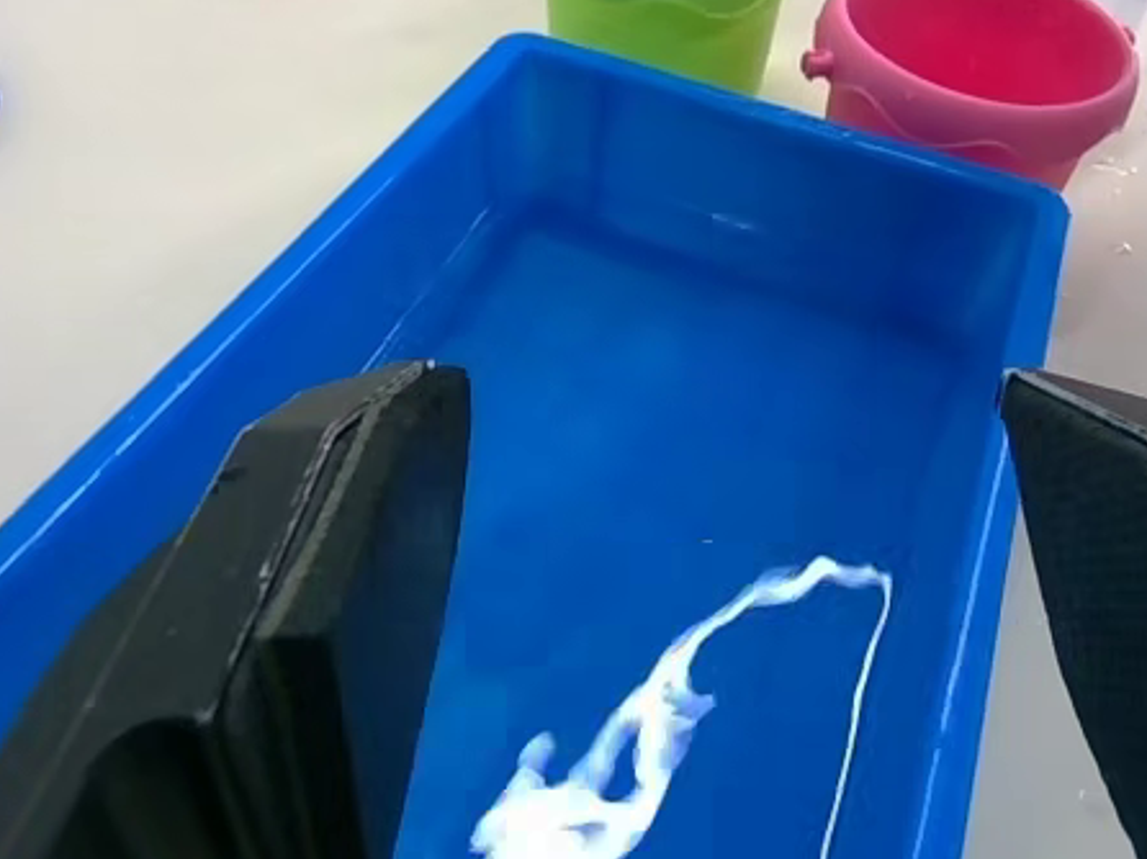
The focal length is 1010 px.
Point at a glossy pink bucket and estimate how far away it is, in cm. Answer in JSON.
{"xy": [965, 55], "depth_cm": 40.6}
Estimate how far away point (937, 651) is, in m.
0.203
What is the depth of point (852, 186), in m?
0.316
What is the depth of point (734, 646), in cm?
25.0
